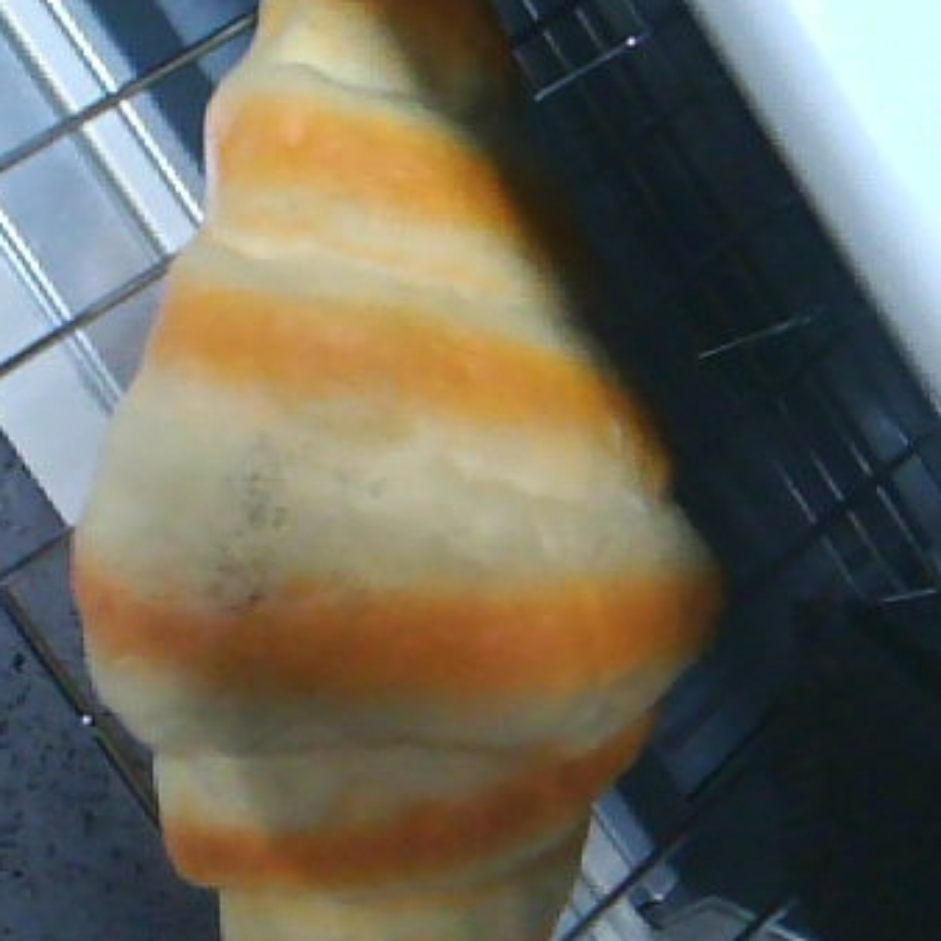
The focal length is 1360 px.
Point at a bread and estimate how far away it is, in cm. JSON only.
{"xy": [396, 586], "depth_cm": 14.6}
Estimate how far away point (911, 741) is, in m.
0.092
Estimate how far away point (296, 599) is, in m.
0.146
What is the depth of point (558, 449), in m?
0.153
